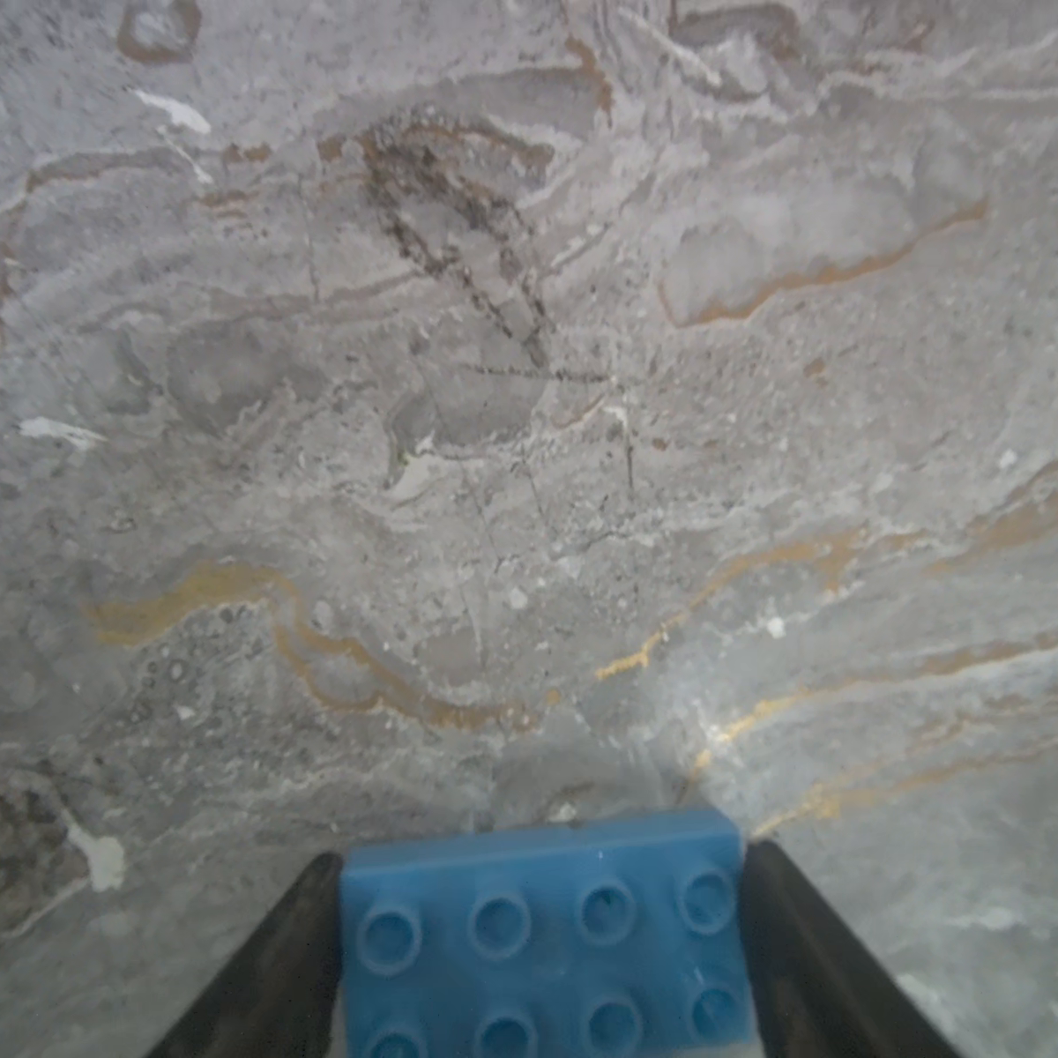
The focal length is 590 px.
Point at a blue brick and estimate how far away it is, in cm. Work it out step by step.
Pixel: (551, 942)
Edge pixels: (344, 959), (737, 927)
Apparent span = sqrt((737 - 344)^2 + (959 - 927)^2) = 394 px
Real span: about 6.0 cm
Depth = focal length * real span / apparent span = 590 * 6.0 / 394 = 9.0 cm
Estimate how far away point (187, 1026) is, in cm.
6.3
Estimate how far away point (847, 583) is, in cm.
11.0
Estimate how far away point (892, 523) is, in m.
0.111
